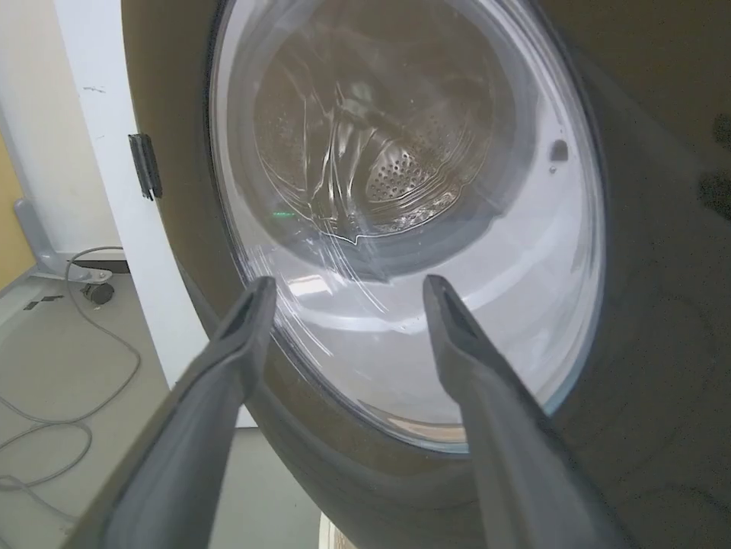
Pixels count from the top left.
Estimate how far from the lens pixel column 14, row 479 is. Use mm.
549
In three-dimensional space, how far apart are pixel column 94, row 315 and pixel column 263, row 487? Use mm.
654
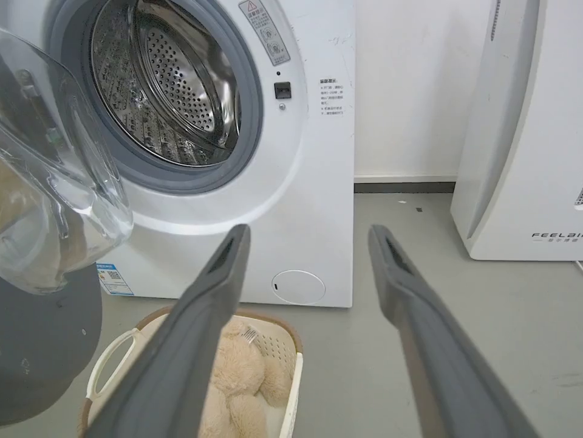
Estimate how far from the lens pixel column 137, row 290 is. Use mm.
735
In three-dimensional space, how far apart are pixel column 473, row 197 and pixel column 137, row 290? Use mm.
843
